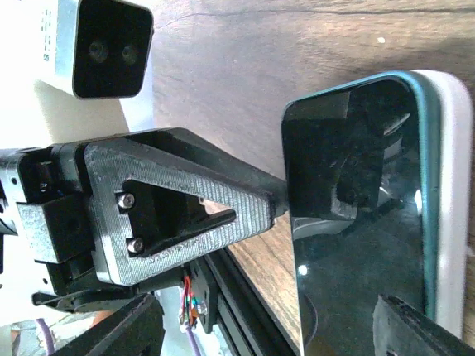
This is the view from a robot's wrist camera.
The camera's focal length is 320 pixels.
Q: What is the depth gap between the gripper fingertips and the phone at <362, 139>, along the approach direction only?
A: 1.2 inches
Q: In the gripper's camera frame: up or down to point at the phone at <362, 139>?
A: up
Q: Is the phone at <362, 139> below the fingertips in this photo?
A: no
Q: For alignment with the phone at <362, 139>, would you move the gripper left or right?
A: right
